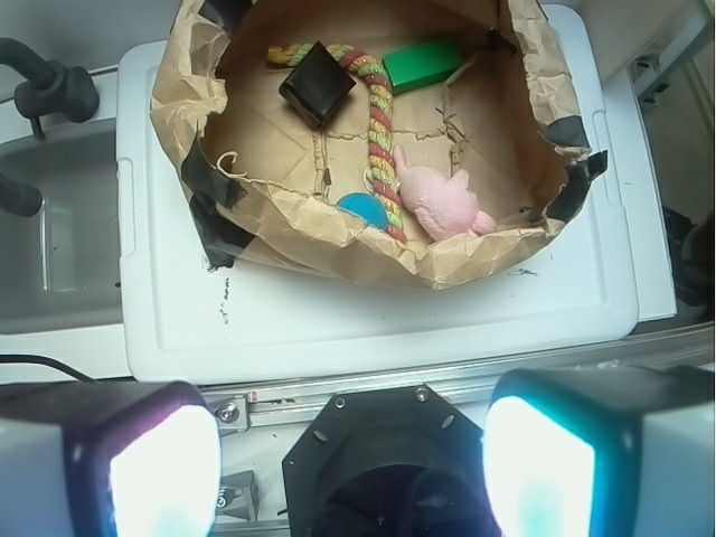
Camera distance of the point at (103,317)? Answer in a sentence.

The point at (103,317) sits about 308 millimetres away.

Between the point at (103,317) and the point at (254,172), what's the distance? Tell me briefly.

Straight line: 180 millimetres.

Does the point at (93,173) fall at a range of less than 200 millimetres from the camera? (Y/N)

N.

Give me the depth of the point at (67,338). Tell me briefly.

308 millimetres from the camera.

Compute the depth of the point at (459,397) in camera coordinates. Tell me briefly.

Around 278 millimetres.

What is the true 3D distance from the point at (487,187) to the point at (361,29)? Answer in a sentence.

That's roughly 165 millimetres.

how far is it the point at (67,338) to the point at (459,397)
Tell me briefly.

Estimated: 332 millimetres.

